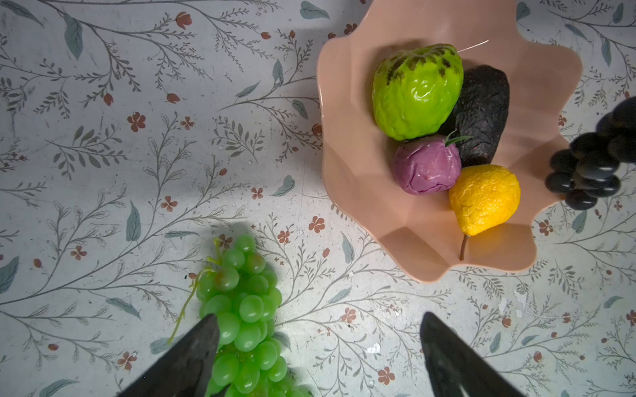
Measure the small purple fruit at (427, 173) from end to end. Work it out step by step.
Actual size ≈ 4.7 cm
Edges: (420, 138), (432, 192)
Size in the image = sqrt((432 - 420)^2 + (192 - 138)^2) = 55 px
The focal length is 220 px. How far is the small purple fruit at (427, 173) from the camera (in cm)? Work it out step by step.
Depth = focal length * actual size / size in the image = 220 * 4.7 / 55 = 18.8 cm
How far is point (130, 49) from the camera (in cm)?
21.5
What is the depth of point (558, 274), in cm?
27.0
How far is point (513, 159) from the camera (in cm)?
22.5
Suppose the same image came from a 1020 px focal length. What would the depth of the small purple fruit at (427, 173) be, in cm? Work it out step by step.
Depth = focal length * actual size / size in the image = 1020 * 4.7 / 55 = 87.2 cm
